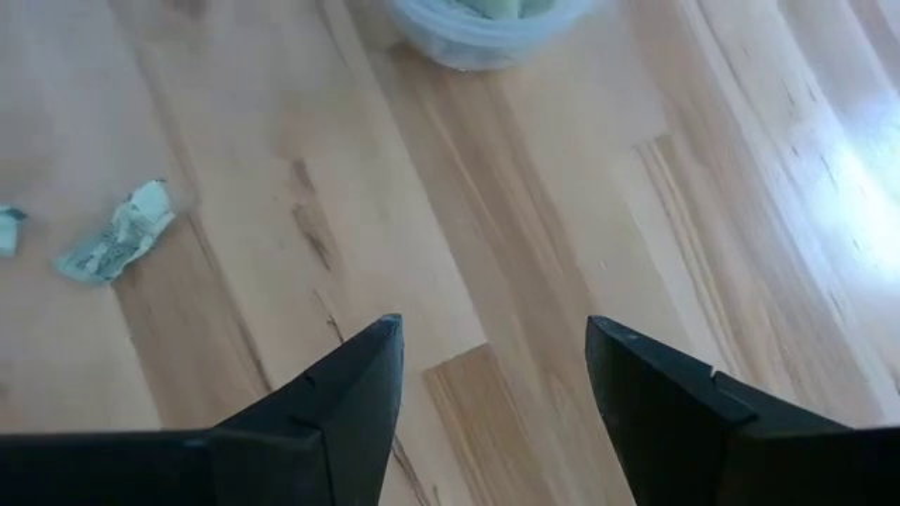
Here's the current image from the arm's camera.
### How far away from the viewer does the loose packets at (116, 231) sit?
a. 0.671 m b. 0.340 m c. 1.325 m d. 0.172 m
d

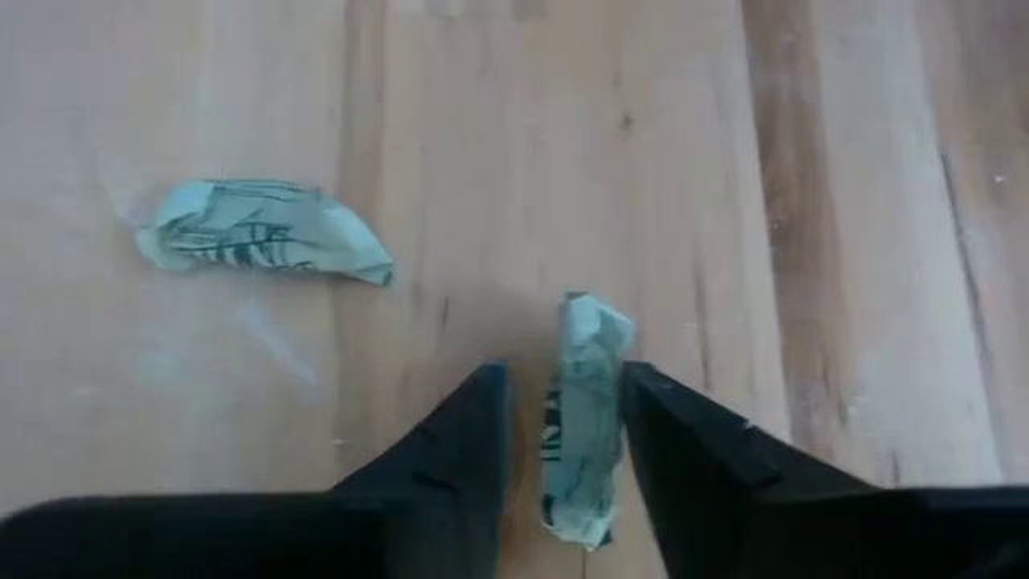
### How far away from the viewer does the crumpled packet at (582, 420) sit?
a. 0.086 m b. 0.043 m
a

